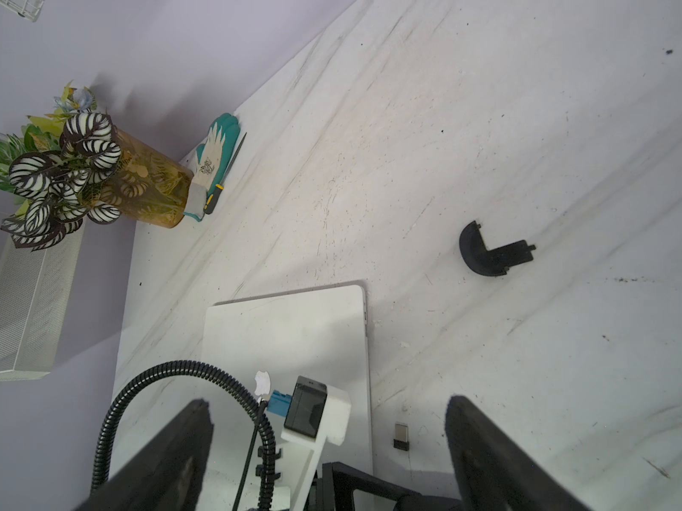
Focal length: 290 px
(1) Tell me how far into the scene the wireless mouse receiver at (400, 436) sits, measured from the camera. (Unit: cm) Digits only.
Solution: 28.6
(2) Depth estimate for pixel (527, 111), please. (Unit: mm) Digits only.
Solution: 296
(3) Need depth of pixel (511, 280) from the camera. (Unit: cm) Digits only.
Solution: 26.9
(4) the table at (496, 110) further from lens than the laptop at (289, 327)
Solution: No
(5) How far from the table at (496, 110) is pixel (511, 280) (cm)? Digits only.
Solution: 17.0
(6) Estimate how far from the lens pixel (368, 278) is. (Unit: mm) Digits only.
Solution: 348
